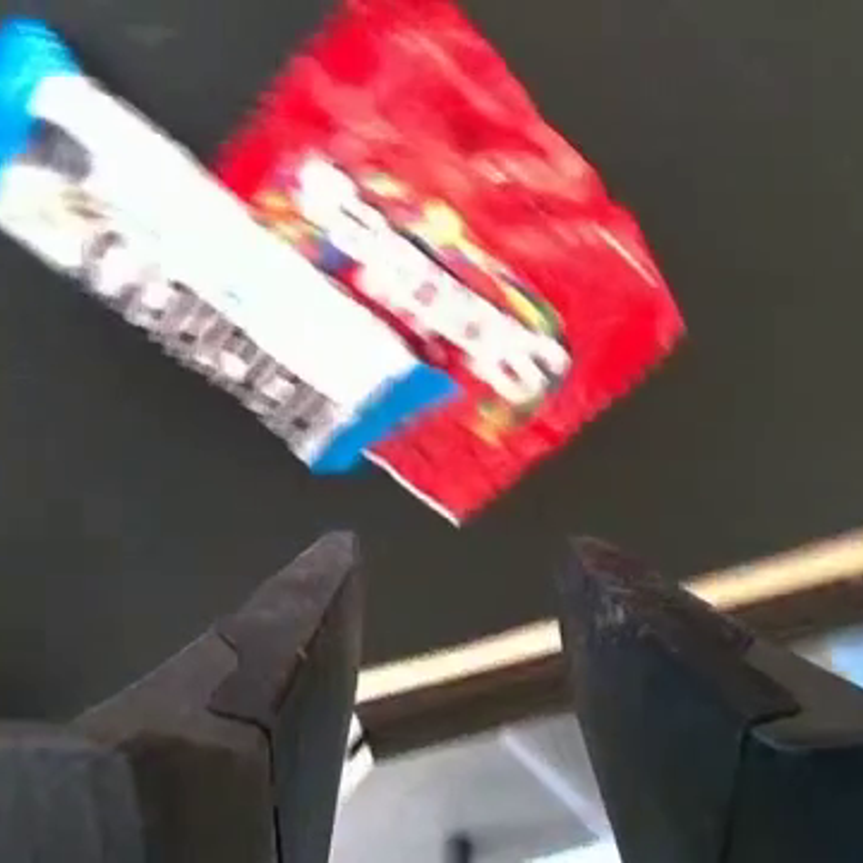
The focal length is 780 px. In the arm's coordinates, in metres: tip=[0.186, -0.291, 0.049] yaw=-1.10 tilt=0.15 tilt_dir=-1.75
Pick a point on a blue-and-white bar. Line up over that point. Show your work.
Blue-and-white bar: at (176, 252)
Spot straight below the gripper: (418, 428)
Error right in the image: about -0.043 m
Error up in the image: about 0.037 m
Image right, in the arm's axes = (cos(yaw), sin(yaw)) = (cos(-1.10), sin(-1.10)) = (0.454, -0.891)
Image up, in the arm's axes = (-sin(yaw), cos(yaw)) = (0.891, 0.454)
Move = error right * image right + error up * image up = -0.043 * (0.454, -0.891) + 0.037 * (0.891, 0.454) = (0.013, 0.055) m
Target = tip + move = (0.186, -0.291) + (0.013, 0.055) = (0.199, -0.236) m
Distance to move = sqrt(0.013^2 + 0.055^2) = 0.057 m
Already lined up (within 0.02 m)? 0.057 >= 0.02, so no
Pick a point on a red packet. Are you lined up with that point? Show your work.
Red packet: at (463, 252)
Spot straight below the gripper: (418, 428)
Error right in the image: about 0.008 m
Error up in the image: about 0.035 m
Image right, in the arm's axes = (cos(yaw), sin(yaw)) = (cos(-1.10), sin(-1.10)) = (0.454, -0.891)
Image up, in the arm's axes = (-sin(yaw), cos(yaw)) = (0.891, 0.454)
Move = error right * image right + error up * image up = 0.008 * (0.454, -0.891) + 0.035 * (0.891, 0.454) = (0.035, 0.009) m
Target = tip + move = (0.186, -0.291) + (0.035, 0.009) = (0.221, -0.282) m
Distance to move = sqrt(0.035^2 + 0.009^2) = 0.036 m
Lined up (within 0.02 m)? 0.036 >= 0.02, so no
